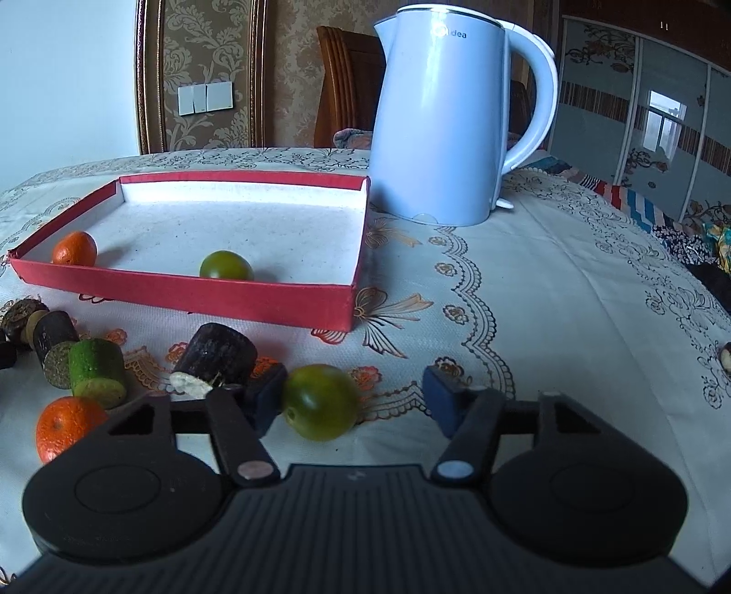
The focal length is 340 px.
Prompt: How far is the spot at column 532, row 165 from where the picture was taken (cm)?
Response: 139.3 centimetres

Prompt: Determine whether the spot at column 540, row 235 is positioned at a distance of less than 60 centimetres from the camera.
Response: yes

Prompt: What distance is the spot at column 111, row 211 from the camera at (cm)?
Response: 33.1 centimetres

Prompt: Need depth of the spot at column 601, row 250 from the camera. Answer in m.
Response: 0.333 metres

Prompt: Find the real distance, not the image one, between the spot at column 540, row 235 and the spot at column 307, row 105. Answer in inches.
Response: 42.3 inches

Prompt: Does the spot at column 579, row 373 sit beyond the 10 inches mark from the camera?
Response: no

